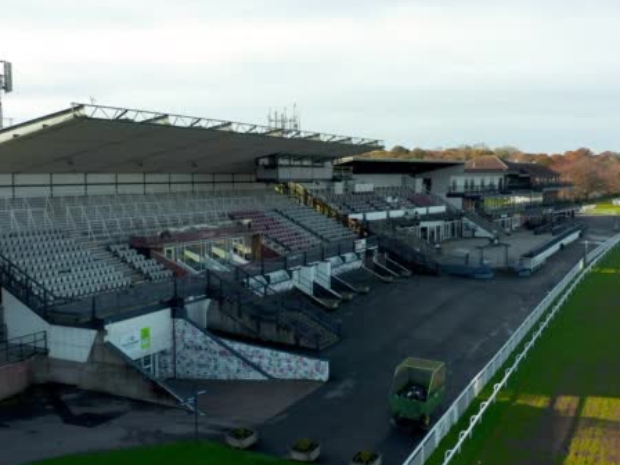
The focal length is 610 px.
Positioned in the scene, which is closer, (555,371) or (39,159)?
(555,371)

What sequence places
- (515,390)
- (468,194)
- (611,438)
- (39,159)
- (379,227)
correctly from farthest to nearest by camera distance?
(468,194)
(379,227)
(39,159)
(515,390)
(611,438)

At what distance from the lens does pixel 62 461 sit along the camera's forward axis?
16.2 metres

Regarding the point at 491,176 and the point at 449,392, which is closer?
the point at 449,392

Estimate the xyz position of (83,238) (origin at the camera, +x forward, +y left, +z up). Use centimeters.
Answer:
(2973, 1067, -30)

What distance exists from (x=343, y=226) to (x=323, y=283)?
39.4ft

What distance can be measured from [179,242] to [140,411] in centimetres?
1377

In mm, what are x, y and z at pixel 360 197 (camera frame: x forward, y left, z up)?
(55967, -4656, 3244)

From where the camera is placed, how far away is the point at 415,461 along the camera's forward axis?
50.3ft

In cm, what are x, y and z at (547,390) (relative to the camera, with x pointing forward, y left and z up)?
(2067, -823, -550)

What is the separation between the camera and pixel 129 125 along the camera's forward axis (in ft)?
84.8

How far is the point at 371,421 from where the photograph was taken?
18.9 meters

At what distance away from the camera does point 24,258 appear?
25.7m

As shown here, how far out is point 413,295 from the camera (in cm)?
3693

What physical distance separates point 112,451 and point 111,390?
4436mm

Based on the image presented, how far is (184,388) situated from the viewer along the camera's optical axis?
23.0 meters

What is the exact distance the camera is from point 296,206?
1826 inches

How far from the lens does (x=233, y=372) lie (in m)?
23.3

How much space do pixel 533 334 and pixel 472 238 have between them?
117ft

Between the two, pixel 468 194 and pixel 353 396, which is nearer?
pixel 353 396

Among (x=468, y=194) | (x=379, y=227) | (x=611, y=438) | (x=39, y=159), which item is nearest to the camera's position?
(x=611, y=438)

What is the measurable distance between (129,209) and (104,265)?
22.4 feet

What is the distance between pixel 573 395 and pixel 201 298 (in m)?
15.1
